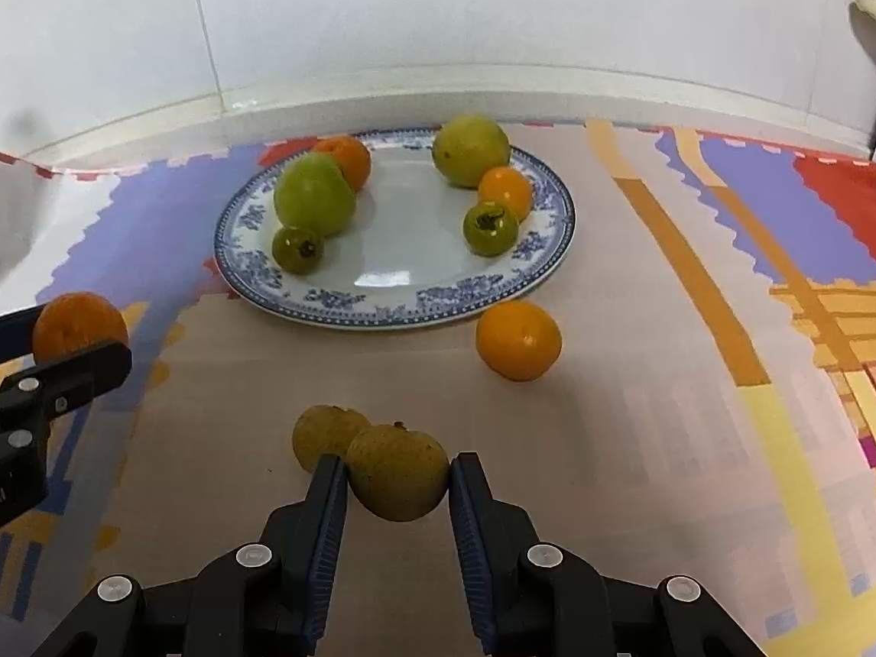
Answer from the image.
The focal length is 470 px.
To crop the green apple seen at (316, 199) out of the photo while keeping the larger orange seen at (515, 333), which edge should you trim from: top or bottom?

top

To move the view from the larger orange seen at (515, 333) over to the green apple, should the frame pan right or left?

left

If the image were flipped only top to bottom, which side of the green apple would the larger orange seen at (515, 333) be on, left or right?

right

